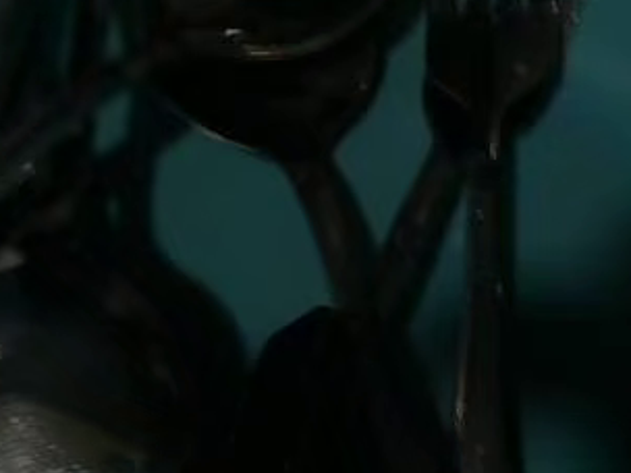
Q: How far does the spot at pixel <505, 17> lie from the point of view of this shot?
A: roughly 152 mm
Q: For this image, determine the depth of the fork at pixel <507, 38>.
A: roughly 150 mm
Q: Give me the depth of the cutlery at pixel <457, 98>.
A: roughly 145 mm
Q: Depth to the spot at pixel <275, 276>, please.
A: roughly 140 mm
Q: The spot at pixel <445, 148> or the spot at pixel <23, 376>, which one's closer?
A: the spot at pixel <23, 376>
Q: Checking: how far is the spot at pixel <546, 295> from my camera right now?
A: roughly 134 mm
